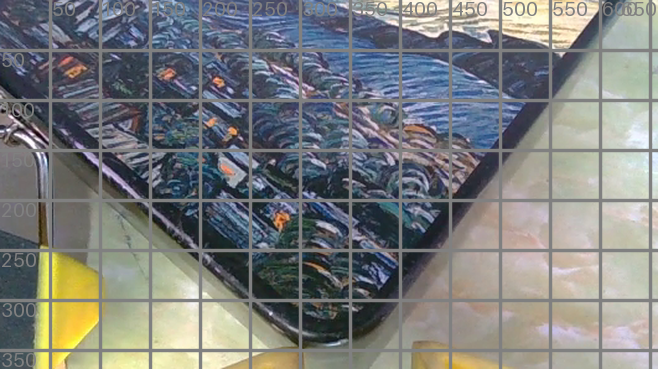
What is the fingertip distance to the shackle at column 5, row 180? 187 mm
